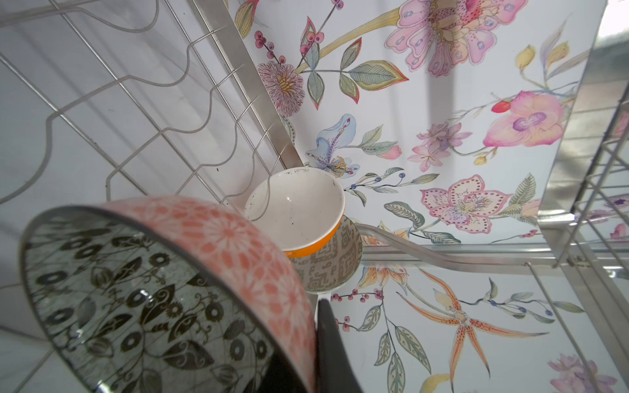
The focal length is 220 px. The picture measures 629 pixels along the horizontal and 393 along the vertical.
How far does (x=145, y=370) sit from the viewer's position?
10.0 cm

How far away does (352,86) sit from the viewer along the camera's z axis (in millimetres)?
350

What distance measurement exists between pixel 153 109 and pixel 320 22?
23.4 cm

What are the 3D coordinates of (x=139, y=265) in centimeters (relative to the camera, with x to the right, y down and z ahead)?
(-7.7, 3.3, 10.0)

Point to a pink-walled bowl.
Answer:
(225,244)

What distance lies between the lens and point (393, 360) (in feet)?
1.55

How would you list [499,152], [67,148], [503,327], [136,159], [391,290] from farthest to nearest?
[391,290], [503,327], [499,152], [136,159], [67,148]

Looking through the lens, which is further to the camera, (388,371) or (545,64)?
(388,371)

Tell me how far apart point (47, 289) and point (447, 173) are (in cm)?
50.4

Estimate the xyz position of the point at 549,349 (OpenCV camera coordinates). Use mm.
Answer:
(436, 270, 395)

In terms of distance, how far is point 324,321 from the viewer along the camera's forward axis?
78 millimetres

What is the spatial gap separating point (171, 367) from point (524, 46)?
447 mm

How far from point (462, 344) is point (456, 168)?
13.12 inches

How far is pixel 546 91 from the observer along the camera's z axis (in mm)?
297

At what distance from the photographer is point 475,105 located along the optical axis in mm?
331

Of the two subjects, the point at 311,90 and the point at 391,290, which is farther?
the point at 391,290

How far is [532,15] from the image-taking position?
253mm

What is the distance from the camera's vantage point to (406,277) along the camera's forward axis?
1.870ft
